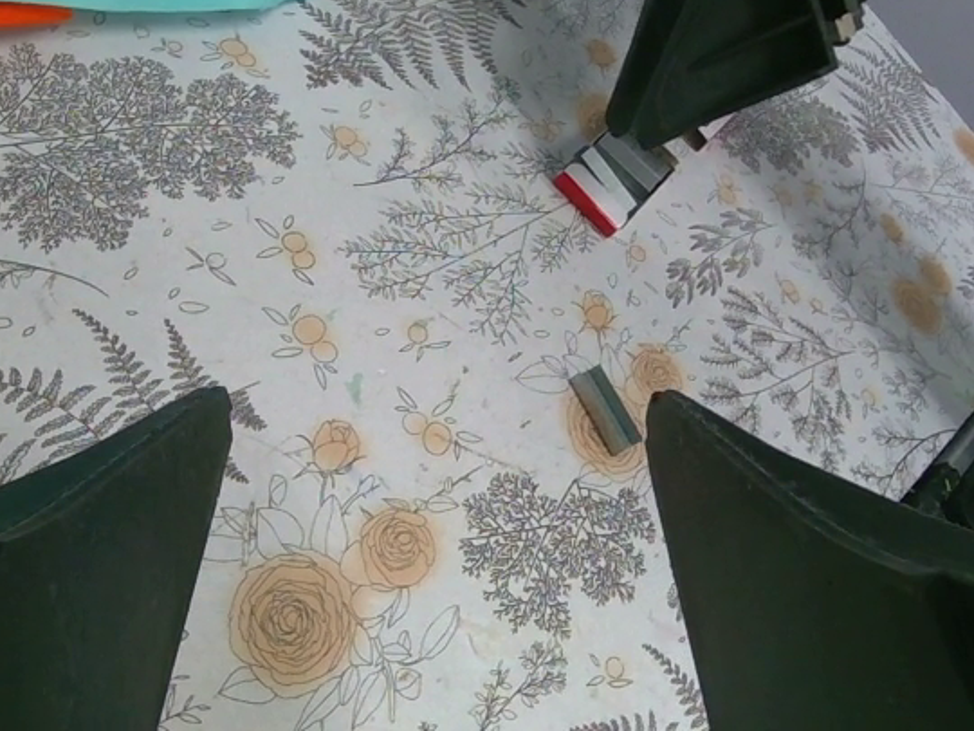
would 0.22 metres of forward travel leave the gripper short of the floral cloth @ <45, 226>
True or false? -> False
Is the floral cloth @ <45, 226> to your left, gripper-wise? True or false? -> True
